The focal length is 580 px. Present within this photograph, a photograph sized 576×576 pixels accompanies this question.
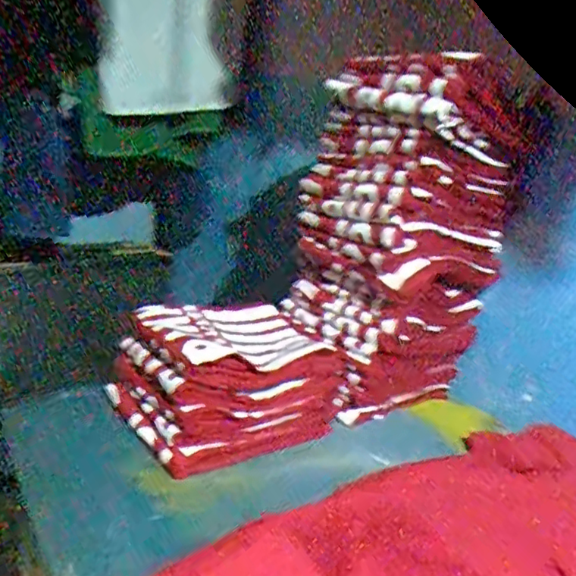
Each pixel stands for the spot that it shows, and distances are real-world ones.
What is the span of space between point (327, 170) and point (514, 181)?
0.908ft

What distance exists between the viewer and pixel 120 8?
44.58 inches

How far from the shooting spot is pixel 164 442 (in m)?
0.72

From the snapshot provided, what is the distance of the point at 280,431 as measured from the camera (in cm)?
78.5

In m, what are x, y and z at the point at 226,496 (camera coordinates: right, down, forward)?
(-0.073, 0.246, 0.681)

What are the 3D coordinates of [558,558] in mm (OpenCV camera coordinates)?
(292, 291, 622)

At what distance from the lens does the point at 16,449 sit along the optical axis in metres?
0.57

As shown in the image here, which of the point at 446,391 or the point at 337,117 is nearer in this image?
the point at 337,117

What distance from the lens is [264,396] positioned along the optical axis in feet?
2.53

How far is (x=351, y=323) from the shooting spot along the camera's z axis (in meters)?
0.88

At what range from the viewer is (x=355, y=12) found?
0.90 meters

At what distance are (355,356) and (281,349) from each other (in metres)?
0.11

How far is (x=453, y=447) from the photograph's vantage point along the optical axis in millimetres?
874

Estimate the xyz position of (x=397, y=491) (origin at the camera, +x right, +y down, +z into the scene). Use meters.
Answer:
(0.119, 0.222, 0.629)

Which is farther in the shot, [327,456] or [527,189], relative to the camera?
[527,189]

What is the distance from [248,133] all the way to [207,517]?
0.61 meters

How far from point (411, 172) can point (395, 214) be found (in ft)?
0.20

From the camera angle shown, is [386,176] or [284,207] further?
[284,207]

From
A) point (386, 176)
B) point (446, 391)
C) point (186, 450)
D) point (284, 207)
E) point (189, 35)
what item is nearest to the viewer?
point (186, 450)

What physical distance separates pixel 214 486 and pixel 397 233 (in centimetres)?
39.7

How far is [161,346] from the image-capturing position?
2.554 feet

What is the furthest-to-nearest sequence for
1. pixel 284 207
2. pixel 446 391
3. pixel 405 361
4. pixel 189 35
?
pixel 189 35, pixel 284 207, pixel 446 391, pixel 405 361

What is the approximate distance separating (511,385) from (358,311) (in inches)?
11.71
